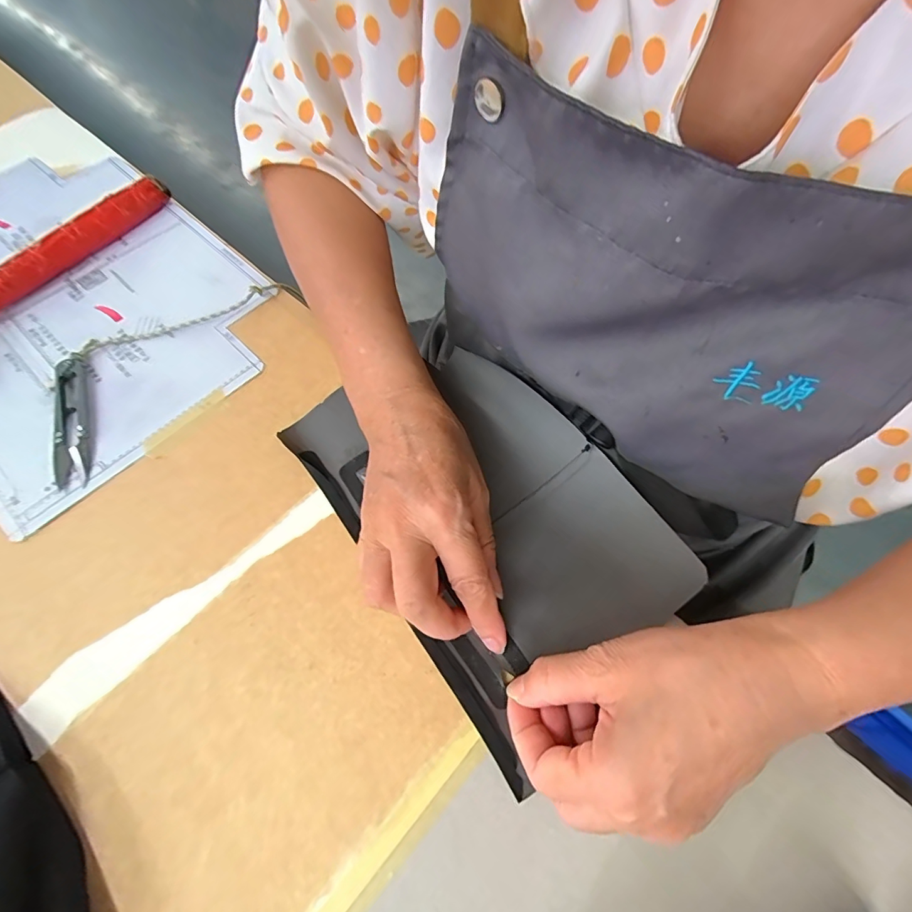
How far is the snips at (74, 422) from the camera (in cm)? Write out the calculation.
Opposite edges: (69, 356), (69, 486)
Physical span ≈ 9.1 cm
Span in pixels = 486 - 356 = 130 px
Focal length ≈ 450 px
Distance = focal length × physical span / span in pixels = 450 × 9.1 / 130 = 31.5 cm
